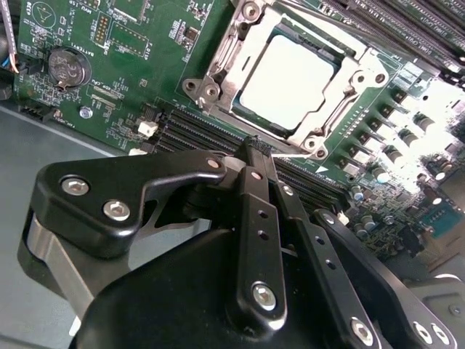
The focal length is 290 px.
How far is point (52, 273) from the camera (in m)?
0.07
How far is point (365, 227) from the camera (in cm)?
21.7
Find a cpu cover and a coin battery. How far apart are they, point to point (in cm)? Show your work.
Cpu cover: pixel (219, 69), depth ≈ 15.9 cm
Coin battery: pixel (67, 67), depth ≈ 16.1 cm
Difference in the image plane ≈ 8.6 cm
Depth difference = 16.1 − 15.9 = 0.2 cm
Total distance = √(difference in the image plane² + depth difference²) = √(8.6² + 0.2²) = 8.6 cm
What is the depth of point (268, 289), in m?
0.07
